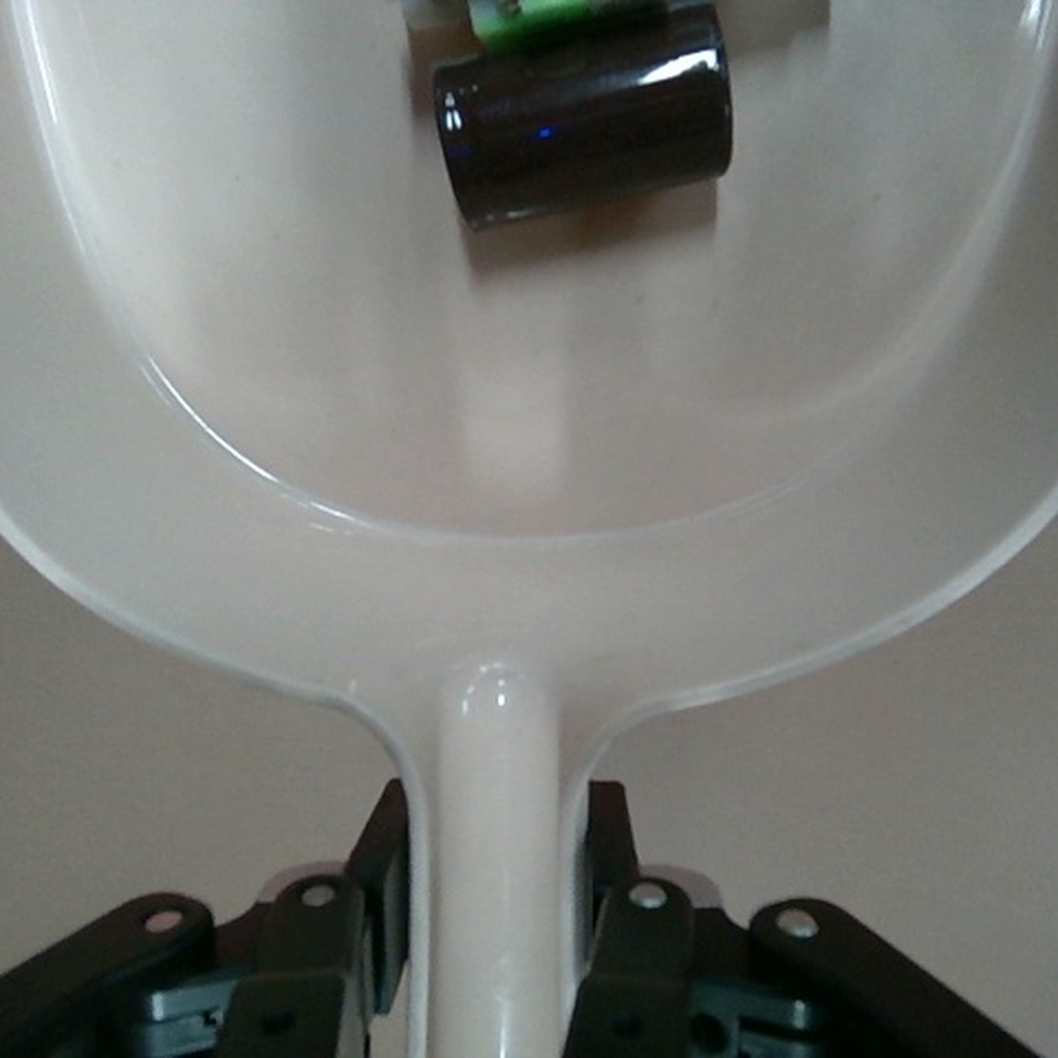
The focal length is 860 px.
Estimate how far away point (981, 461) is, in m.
0.152
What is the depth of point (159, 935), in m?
0.106
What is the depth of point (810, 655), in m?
0.146
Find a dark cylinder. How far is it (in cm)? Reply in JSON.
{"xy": [616, 111], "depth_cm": 17.3}
